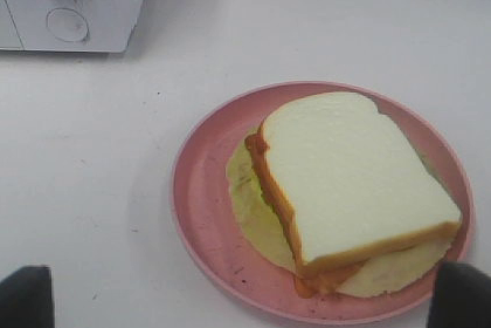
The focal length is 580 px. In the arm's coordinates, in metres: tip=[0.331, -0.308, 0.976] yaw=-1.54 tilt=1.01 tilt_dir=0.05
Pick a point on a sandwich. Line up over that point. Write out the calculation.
Sandwich: pixel (347, 183)
Spot straight below the gripper: below the picture
Gap right in the picture ~ 0.070 m
Gap up in the picture ~ 0.168 m
Picture right, in the arm's axes = (cos(yaw), sin(yaw)) = (cos(-1.54), sin(-1.54)) = (0.031, -1.000)
Picture up, in the arm's axes = (-sin(yaw), cos(yaw)) = (1.000, 0.031)
Move = gap right * picture right + gap up * picture up = 0.070 * (0.031, -1.000) + 0.168 * (1.000, 0.031) = (0.170, -0.065) m
Target = tip + move = (0.331, -0.308) + (0.170, -0.065) = (0.501, -0.373) m
Distance to move = sqrt(0.170**2 + (-0.065)**2) = 0.182 m
Already lined up (within 0.02 m)? 0.182 >= 0.02, so no
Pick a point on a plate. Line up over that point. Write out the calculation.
Plate: pixel (208, 213)
Spot straight below the gripper: below the picture
Gap right in the picture ~ -0.023 m
Gap up in the picture ~ 0.175 m
Picture right, in the arm's axes = (cos(yaw), sin(yaw)) = (cos(-1.54), sin(-1.54)) = (0.031, -1.000)
Picture up, in the arm's axes = (-sin(yaw), cos(yaw)) = (1.000, 0.031)
Move = gap right * picture right + gap up * picture up = -0.023 * (0.031, -1.000) + 0.175 * (1.000, 0.031) = (0.174, 0.028) m
Target = tip + move = (0.331, -0.308) + (0.174, 0.028) = (0.505, -0.280) m
Distance to move = sqrt(0.174**2 + 0.028**2) = 0.176 m
Already lined up (within 0.02 m)? 0.176 >= 0.02, so no
